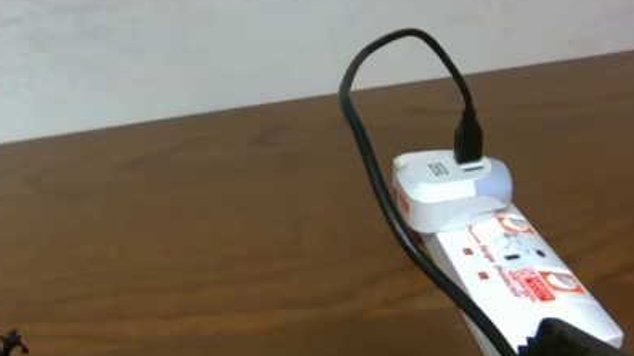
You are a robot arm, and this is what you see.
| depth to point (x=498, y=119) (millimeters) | 534 |
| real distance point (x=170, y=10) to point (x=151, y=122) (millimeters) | 133 |
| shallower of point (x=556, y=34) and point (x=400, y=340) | point (x=400, y=340) |
